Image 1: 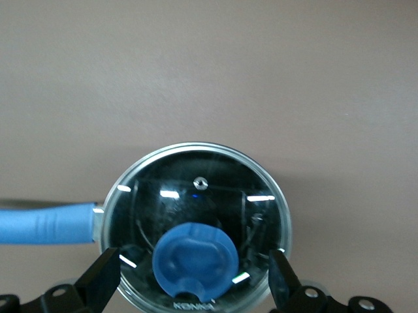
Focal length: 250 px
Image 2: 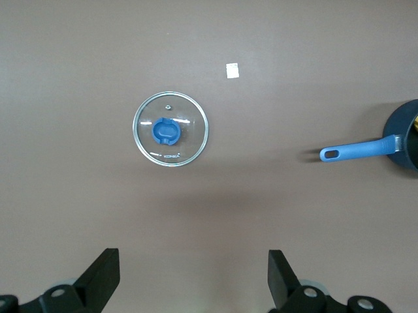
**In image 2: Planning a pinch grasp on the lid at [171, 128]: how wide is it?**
0.171 meters

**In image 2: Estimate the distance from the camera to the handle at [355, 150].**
0.499 meters

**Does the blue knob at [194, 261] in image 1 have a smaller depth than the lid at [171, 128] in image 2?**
Yes

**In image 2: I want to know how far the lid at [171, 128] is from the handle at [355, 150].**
0.377 meters

